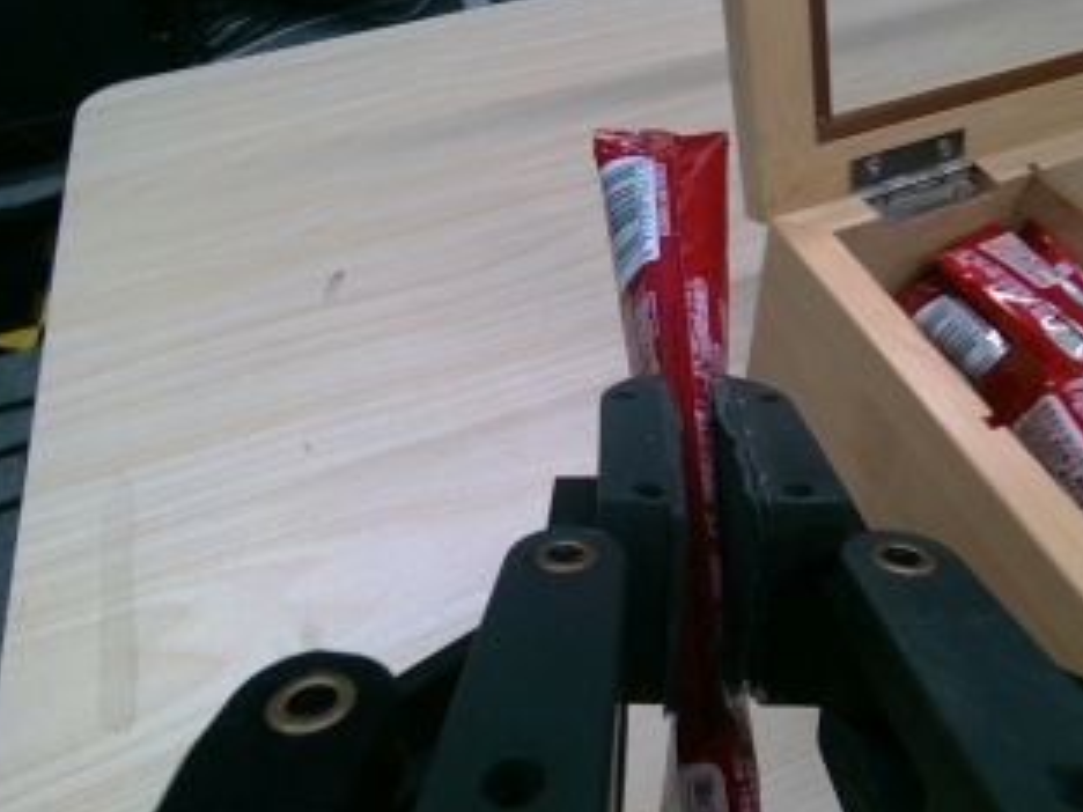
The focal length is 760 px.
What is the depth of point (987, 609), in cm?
6.4
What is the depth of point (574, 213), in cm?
32.7
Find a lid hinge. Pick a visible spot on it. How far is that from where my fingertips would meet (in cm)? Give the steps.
Where the fingertips would meet: pixel (689, 452), depth ≈ 11.4 cm
Lid hinge: pixel (914, 178), depth ≈ 21.4 cm
Forward = object depth - fingertip depth = 21.4 - 11.4 = 10.0 cm
Right of the fingertips ≈ 7.3 cm
Down from the fingertips ≈ -7.2 cm
Distance = sqrt(forward^2 + right^2 + down^2) = sqrt(10.0^2 + 7.3^2 + (-7.2)^2) = 14.3 cm
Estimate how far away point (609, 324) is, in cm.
28.5
